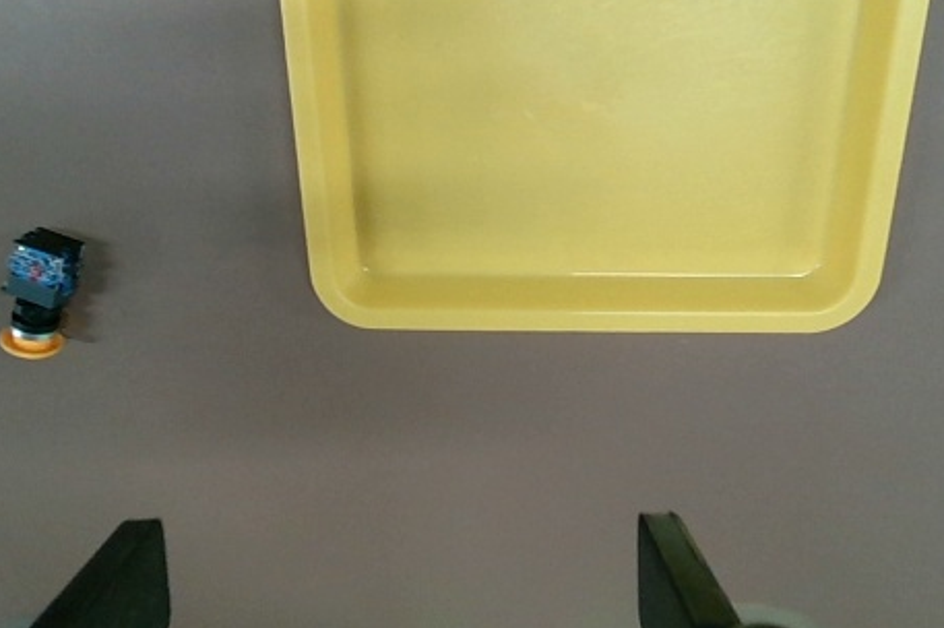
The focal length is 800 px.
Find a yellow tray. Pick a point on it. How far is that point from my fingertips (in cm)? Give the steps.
Where the fingertips would meet: at (402, 529), depth ≈ 16.4 cm
Yellow tray: at (319, 112), depth ≈ 44.8 cm
Ahead = object depth − fingertip depth = 44.8 − 16.4 = 28.4 cm
Right of the fingertips ≈ -6.5 cm
Down from the fingertips ≈ -13.0 cm
Distance = √(ahead² + right² + down²) = √(28.4² + (-6.5)² + (-13.0)²) = 31.9 cm
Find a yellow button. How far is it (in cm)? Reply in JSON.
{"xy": [38, 286], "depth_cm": 50.4}
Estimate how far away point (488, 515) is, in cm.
57.1
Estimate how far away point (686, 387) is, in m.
0.517
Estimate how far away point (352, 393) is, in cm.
54.4
